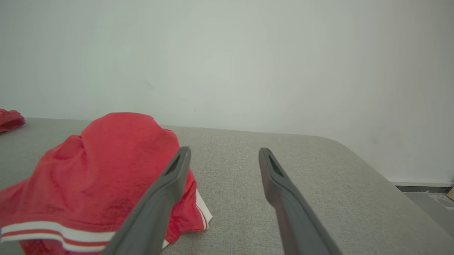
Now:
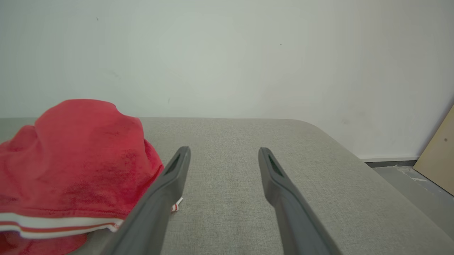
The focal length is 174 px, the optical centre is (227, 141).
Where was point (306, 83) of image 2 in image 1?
[334, 99]
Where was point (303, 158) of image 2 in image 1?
[335, 182]
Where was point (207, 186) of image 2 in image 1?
[236, 205]
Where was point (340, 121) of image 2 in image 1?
[369, 140]
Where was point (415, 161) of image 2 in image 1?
[449, 188]
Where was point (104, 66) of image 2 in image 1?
[137, 75]
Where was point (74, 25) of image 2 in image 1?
[113, 36]
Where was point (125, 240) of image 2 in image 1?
on the gripper
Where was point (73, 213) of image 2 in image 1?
[113, 228]
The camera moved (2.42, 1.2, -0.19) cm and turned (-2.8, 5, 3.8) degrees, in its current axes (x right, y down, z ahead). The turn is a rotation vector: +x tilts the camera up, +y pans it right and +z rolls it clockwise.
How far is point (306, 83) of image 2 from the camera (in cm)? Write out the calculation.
Match in image 1: (334, 99)
Lens distortion: small
Without the rotation = (334, 99) rotated by (2.8, -5, -3.8) degrees = (312, 86)
Parallax in x = 312 − 306 = 6 px, too small to triangulate
Estimated depth ≈ 63.0 cm
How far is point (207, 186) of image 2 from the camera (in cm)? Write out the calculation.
Match in image 1: (236, 205)
Lens distortion: small
Without the rotation = (236, 205) rotated by (2.8, -5, -3.8) degrees = (225, 195)
Parallax in x = 225 − 207 = 18 px
Pixels from centre = 225 − 227 = -2 px
Depth = (focal length × move right − pixels from centre × move ahead) / parallax = (174 × 2.42 − (-2) × (-0.19)) / 18 = (421.08 − 0.38) / 18 = 420.7 / 18 = 23.4 cm
